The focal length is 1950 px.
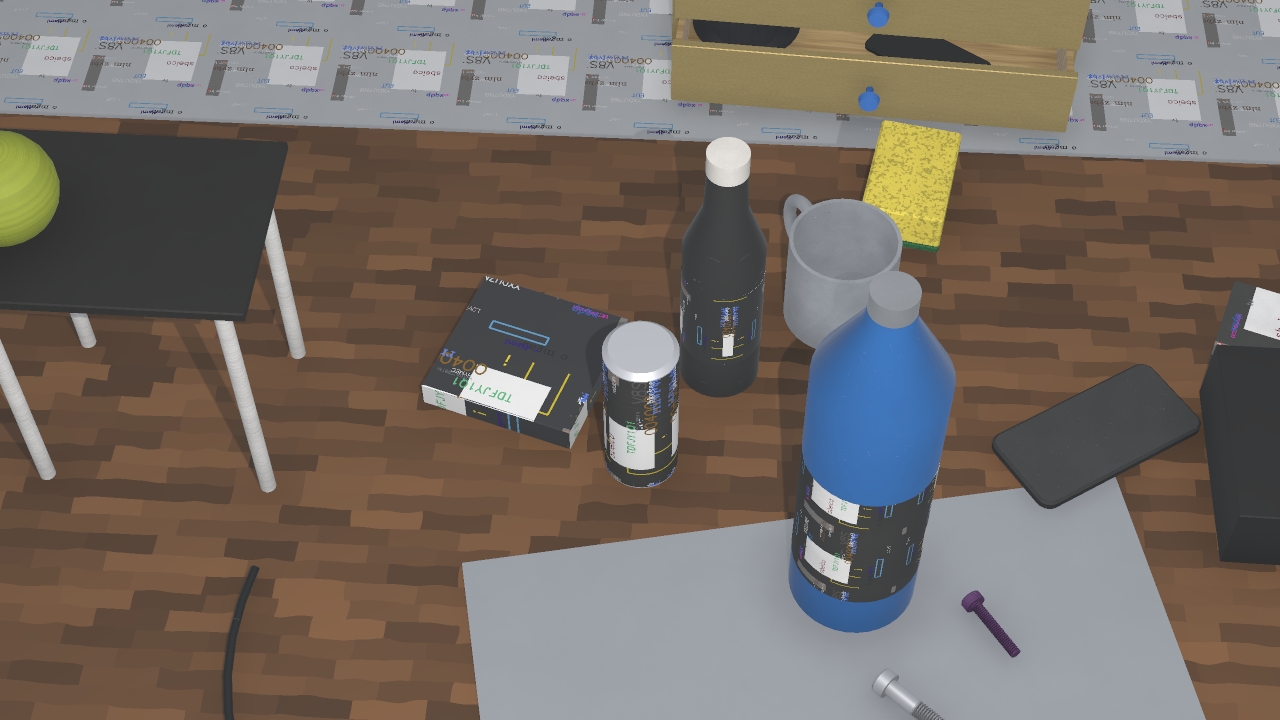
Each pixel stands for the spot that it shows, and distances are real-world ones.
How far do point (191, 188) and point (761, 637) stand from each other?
0.489 metres

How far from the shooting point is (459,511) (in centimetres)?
139.9

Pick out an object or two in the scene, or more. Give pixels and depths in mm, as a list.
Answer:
- phone (1095, 435): 1425 mm
- can (641, 403): 1325 mm

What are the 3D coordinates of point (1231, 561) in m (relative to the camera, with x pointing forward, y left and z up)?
(1.368, -0.415, -0.141)

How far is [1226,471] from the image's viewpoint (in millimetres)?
1366

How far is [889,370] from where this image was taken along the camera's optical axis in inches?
44.62

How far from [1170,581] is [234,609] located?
65.1 cm

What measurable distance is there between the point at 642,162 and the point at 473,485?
1.132ft

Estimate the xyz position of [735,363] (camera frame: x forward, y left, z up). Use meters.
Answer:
(1.431, -0.070, -0.003)

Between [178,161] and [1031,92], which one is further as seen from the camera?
[1031,92]

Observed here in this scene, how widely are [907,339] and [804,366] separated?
1.157 feet

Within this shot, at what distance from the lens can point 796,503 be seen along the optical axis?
1.284 m

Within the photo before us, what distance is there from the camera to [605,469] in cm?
142.1

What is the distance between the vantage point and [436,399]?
1449mm

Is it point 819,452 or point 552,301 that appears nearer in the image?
point 819,452

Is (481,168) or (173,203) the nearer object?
(173,203)

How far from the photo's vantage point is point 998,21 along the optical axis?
2.417 metres

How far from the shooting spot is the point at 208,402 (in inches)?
57.47
